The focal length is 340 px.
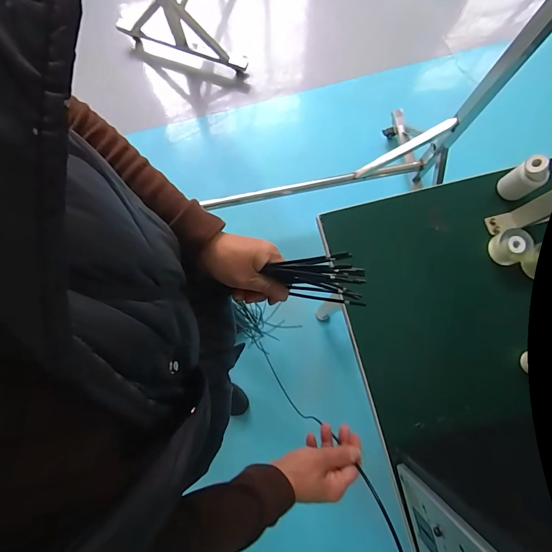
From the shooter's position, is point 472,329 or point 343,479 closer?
point 343,479

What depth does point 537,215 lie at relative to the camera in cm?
51.0

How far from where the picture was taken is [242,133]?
142.3 centimetres

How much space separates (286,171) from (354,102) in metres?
0.409

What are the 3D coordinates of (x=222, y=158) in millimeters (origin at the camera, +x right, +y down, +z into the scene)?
(-219, -482, 1417)

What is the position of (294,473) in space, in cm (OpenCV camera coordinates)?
(2.0, 21.6, 37.7)

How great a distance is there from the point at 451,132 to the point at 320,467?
3.388ft

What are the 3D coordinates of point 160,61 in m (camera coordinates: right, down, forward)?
(-0.509, -0.945, 1.517)

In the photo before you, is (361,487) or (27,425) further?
(361,487)

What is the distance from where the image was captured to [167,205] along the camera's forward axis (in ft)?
1.125

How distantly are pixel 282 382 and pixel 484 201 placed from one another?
0.793 meters

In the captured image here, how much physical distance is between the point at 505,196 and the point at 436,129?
1.993ft

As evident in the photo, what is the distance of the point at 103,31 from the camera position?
4.715 ft

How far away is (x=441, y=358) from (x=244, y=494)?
1.130ft

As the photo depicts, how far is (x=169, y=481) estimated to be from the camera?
0.167m

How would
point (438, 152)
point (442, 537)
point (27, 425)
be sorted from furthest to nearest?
point (438, 152) → point (442, 537) → point (27, 425)

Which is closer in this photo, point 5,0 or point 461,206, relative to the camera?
point 5,0

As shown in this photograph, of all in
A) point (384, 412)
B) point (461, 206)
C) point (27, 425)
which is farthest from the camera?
point (461, 206)

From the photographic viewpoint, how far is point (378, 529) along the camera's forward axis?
4.555 feet

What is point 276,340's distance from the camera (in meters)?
1.138

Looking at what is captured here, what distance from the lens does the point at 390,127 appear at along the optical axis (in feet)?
4.455

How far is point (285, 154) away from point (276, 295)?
1.166 meters

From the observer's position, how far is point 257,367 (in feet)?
3.807
